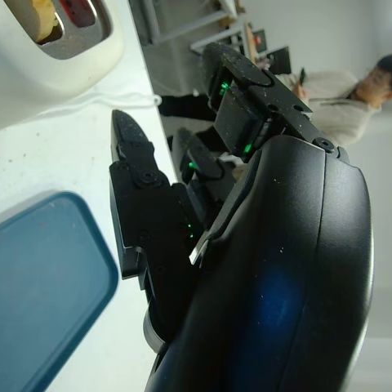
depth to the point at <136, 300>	39 cm
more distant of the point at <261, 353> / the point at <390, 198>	the point at <390, 198>
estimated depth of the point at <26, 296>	24 cm
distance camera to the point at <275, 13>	307 cm
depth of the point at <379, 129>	293 cm
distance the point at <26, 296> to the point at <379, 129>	371 cm
